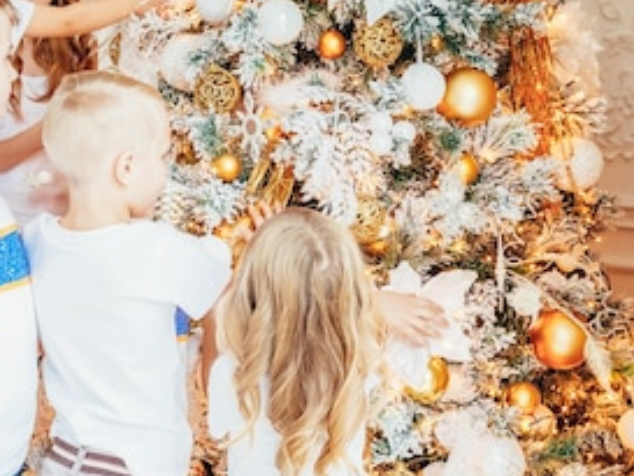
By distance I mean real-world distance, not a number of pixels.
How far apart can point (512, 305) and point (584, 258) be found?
25 centimetres

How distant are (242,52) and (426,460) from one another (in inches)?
28.4

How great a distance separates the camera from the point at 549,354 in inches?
87.2

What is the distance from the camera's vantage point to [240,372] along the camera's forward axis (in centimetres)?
178

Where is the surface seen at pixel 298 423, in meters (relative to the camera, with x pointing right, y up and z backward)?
(-0.03, -0.24, -1.76)

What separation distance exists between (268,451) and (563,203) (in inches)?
32.3

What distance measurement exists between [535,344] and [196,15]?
78 cm

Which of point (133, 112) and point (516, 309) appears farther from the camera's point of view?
point (516, 309)

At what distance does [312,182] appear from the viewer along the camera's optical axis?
6.79 feet

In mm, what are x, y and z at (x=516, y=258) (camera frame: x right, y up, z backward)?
(325, -34, -2237)

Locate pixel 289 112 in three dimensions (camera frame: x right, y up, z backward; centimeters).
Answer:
(-4, 20, -211)

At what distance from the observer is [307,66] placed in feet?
7.16

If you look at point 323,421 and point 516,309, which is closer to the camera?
point 323,421

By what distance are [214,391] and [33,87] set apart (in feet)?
2.79

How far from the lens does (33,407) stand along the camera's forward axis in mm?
1924

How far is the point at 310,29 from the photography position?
2153mm

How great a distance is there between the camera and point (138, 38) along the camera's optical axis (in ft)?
7.61

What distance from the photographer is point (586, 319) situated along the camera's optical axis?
7.73 ft

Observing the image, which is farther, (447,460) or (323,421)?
(447,460)

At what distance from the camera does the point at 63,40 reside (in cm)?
244

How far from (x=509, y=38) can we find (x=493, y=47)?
29 millimetres
